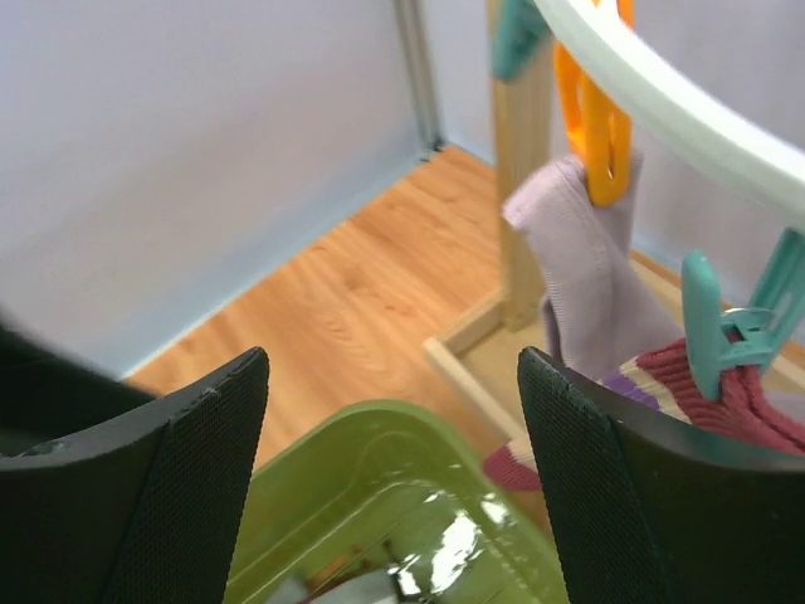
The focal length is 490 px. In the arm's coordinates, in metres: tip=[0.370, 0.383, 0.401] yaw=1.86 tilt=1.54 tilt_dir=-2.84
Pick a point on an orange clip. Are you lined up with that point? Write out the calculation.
Orange clip: pixel (599, 128)
Where the gripper would land if lowered straight down: (486, 572)
Error right in the image ≈ 0.072 m
Error up in the image ≈ 0.059 m
Image right, in the arm's axes = (cos(yaw), sin(yaw)) = (cos(1.86), sin(1.86)) = (-0.285, 0.958)
Image up, in the arm's axes = (-sin(yaw), cos(yaw)) = (-0.958, -0.285)
Move = error right × image right + error up × image up = 0.072 × (-0.285, 0.958) + 0.059 × (-0.958, -0.285) = (-0.077, 0.052) m
New position = tip + move = (0.370, 0.383) + (-0.077, 0.052) = (0.293, 0.435) m
Length of the move = √((-0.077)² + 0.052²) = 0.093 m
Lined up (within 0.02 m)? 0.093 ≥ 0.02, so no
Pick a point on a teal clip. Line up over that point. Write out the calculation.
Teal clip: pixel (738, 336)
Where the gripper would land if lowered straight down: (486, 572)
Error right in the image ≈ 0.101 m
Error up in the image ≈ 0.001 m
Image right, in the arm's axes = (cos(yaw), sin(yaw)) = (cos(1.86), sin(1.86)) = (-0.285, 0.958)
Image up, in the arm's axes = (-sin(yaw), cos(yaw)) = (-0.958, -0.285)
Move = error right × image right + error up × image up = 0.101 × (-0.285, 0.958) + 0.001 × (-0.958, -0.285) = (-0.030, 0.096) m
New position = tip + move = (0.370, 0.383) + (-0.030, 0.096) = (0.340, 0.479) m
Length of the move = √((-0.030)² + 0.096²) = 0.101 m
Lined up before the move (within 0.02 m)? 0.101 ≥ 0.02, so no
